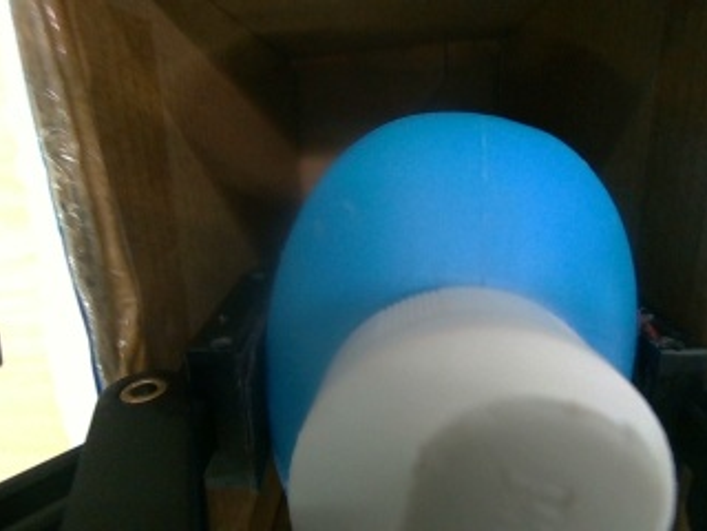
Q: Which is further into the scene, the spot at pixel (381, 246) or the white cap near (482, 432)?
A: The spot at pixel (381, 246).
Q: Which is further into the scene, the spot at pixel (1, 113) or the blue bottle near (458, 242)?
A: The spot at pixel (1, 113).
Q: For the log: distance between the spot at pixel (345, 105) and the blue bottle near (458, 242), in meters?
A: 0.177 meters.
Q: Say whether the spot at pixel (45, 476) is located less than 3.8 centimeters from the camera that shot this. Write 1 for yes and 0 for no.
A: 0
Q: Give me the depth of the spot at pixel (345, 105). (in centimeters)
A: 23.0 centimeters.
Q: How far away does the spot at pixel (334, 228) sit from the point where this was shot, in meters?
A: 0.076 meters.
